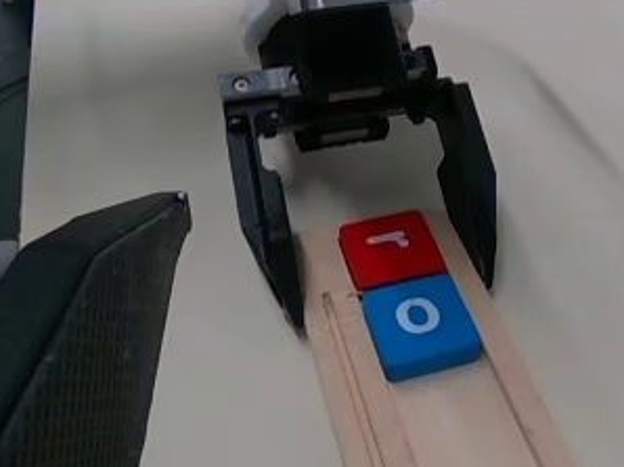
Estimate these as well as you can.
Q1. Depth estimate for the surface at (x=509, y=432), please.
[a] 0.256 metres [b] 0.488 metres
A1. [a] 0.256 metres

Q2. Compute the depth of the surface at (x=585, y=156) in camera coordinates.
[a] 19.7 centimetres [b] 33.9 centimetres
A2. [b] 33.9 centimetres

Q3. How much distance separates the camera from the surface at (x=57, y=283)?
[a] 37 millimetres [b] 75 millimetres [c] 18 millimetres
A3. [b] 75 millimetres

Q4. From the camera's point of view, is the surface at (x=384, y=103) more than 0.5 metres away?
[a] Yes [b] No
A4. [b] No

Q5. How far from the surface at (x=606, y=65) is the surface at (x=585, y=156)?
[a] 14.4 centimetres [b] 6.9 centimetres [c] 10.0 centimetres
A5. [b] 6.9 centimetres

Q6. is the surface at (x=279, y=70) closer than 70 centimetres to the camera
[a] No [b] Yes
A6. [b] Yes

